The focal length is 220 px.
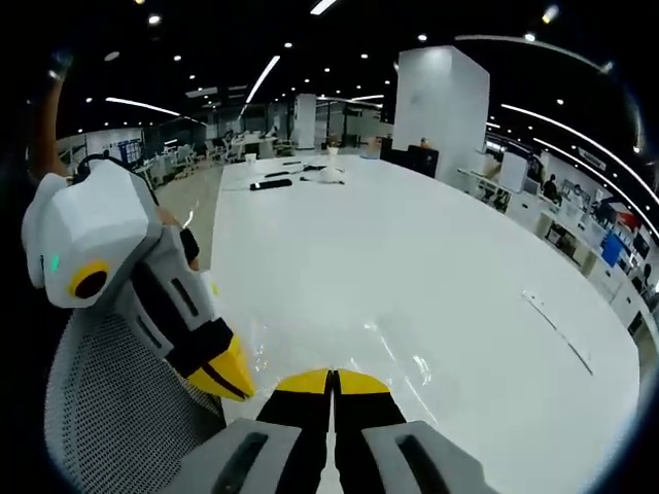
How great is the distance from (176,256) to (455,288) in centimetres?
41.5

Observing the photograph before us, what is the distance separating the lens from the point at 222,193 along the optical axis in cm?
73.2

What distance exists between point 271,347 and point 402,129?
318.7 centimetres

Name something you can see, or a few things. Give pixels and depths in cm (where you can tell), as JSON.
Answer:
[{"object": "long table", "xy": [443, 257], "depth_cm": 44.1}, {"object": "glossy bag film", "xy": [386, 350]}]

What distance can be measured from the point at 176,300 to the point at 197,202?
133.15 inches

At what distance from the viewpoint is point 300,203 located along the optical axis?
0.65 meters

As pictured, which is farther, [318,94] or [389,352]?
[318,94]

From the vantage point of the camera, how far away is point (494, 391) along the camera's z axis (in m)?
0.19

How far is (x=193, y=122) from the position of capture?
432.6cm

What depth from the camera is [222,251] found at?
41.7 centimetres

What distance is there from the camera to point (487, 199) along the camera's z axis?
300.9 cm

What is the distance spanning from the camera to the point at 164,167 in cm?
365.7

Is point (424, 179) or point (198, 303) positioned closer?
point (198, 303)

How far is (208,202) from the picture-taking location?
2.72 metres

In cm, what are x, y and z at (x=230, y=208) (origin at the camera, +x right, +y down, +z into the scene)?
(-31.1, -16.7, 60.8)

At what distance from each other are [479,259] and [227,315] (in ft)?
1.80

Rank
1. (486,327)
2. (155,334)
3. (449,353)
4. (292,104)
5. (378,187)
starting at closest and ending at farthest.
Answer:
(155,334), (449,353), (486,327), (378,187), (292,104)

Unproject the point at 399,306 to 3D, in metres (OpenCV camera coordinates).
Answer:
(0.106, 0.068, 0.322)
